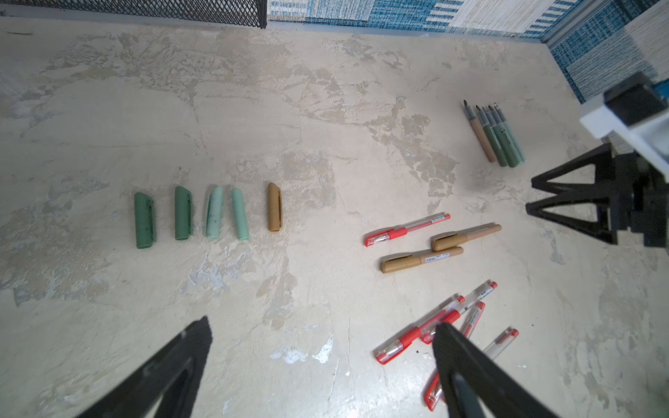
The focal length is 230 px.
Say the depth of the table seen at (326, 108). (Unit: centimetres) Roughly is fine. 37 centimetres
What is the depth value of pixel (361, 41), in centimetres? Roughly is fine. 44 centimetres
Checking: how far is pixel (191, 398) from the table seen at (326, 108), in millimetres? 356 millimetres
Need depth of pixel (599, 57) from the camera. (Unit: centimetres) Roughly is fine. 57 centimetres
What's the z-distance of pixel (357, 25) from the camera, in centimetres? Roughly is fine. 48 centimetres
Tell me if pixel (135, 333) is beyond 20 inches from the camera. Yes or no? no
